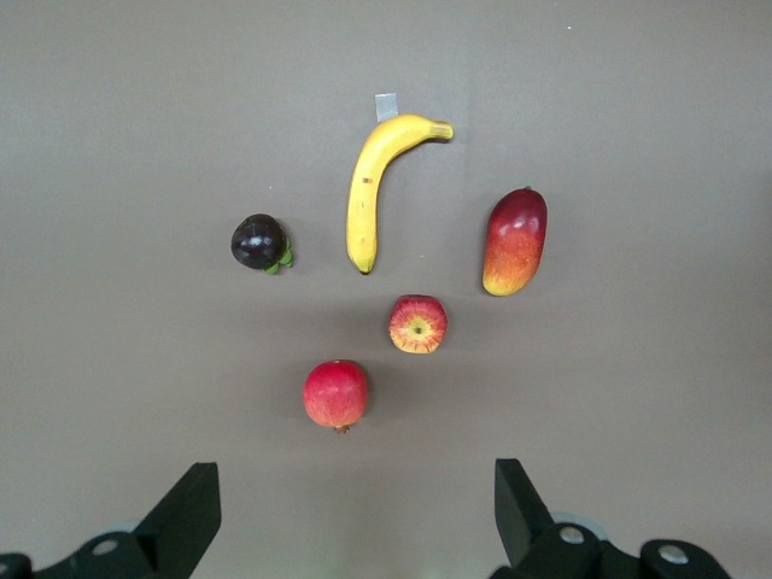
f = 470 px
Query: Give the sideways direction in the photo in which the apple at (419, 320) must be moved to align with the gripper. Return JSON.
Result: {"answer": "left"}
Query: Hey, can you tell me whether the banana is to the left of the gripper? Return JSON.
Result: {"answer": false}
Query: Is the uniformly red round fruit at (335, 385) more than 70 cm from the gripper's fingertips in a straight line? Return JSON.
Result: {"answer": false}
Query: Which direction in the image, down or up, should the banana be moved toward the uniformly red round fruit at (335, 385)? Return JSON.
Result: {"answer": "down"}
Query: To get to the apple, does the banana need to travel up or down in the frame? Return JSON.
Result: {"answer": "down"}
